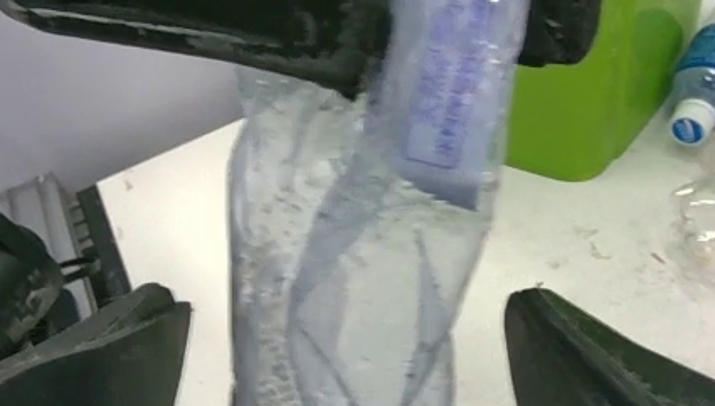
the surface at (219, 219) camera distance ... 64 centimetres.
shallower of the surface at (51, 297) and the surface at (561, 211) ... The surface at (51, 297).
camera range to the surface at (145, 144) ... 77 centimetres.
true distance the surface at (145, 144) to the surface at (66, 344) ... 70 centimetres.
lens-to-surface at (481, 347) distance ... 49 centimetres.
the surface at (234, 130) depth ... 75 centimetres.
